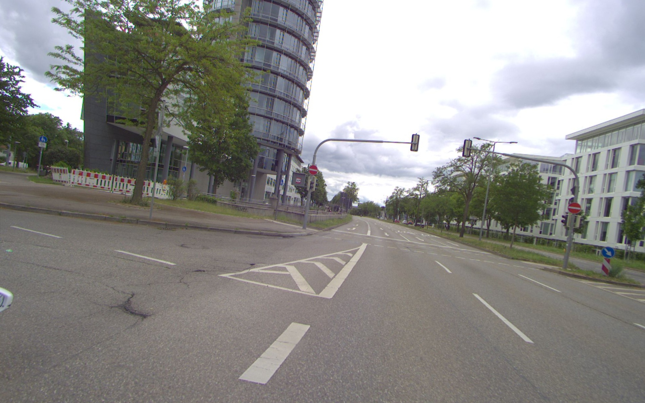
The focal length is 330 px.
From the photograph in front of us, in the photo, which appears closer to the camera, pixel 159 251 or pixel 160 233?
pixel 159 251

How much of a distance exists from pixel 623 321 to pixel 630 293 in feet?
22.7

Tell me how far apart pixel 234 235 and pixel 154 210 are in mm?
4655

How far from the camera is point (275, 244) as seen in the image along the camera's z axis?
11861 mm

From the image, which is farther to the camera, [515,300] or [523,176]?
[523,176]

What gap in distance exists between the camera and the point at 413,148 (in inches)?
774

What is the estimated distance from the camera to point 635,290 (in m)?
13.0

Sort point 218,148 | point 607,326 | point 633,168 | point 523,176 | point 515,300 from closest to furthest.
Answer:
1. point 607,326
2. point 515,300
3. point 523,176
4. point 218,148
5. point 633,168

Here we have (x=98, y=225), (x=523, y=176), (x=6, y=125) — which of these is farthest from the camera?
(x=6, y=125)

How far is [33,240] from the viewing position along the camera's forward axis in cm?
648

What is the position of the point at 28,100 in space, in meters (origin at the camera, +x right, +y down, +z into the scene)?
(-31.18, -11.19, 34.92)

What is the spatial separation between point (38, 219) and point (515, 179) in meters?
27.7

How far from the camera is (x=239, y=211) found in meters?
22.2

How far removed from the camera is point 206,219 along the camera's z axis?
15.4 m

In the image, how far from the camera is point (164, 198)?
22453 millimetres

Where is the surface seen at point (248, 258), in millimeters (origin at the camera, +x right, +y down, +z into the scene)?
(-1893, 1147, 8265)

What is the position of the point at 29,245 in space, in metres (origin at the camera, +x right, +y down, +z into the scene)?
(-5.37, 0.61, 6.04)

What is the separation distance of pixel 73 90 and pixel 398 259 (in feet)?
53.3

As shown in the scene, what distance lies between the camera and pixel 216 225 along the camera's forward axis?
13.6 m

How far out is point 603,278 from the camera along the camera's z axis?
14.5 meters

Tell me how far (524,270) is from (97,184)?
27.8m

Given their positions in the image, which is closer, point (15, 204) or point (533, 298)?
point (533, 298)

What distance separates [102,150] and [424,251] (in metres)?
31.7
